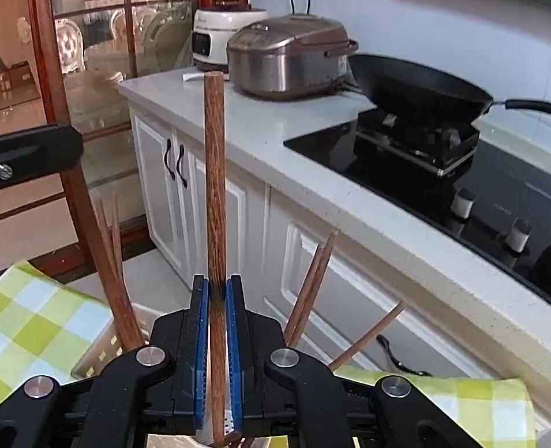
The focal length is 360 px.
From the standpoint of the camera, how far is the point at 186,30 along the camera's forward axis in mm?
1328

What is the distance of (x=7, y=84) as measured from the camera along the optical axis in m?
3.900

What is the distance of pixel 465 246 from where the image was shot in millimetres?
443

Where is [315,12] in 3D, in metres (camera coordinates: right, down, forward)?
(0.164, -0.711, 1.062)

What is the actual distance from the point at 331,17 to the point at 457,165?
70.4cm

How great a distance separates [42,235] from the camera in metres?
1.584

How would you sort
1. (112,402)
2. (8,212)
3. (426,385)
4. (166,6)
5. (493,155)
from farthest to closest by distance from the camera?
(8,212) > (166,6) > (493,155) > (426,385) > (112,402)

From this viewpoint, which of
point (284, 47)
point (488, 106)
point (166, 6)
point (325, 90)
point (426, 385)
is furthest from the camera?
point (166, 6)

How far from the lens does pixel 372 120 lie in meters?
0.676

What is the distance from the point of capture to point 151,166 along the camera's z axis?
3.757 feet

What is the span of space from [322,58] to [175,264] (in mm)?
896

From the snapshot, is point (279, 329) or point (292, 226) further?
point (292, 226)

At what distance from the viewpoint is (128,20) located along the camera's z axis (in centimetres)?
112.5

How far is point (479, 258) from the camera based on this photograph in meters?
0.423

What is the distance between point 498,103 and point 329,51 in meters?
0.462

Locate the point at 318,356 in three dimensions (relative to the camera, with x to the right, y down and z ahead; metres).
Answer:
(0.102, 0.289, 0.743)

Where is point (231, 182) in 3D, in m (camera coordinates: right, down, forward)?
(-0.096, -0.092, 0.778)

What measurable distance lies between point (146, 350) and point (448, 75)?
0.823 metres

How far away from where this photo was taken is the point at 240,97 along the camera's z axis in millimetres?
913

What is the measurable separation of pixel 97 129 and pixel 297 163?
1.041m

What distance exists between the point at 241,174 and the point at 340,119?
0.272m

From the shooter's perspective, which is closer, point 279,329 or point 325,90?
point 279,329

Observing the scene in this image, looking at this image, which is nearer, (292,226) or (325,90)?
(292,226)
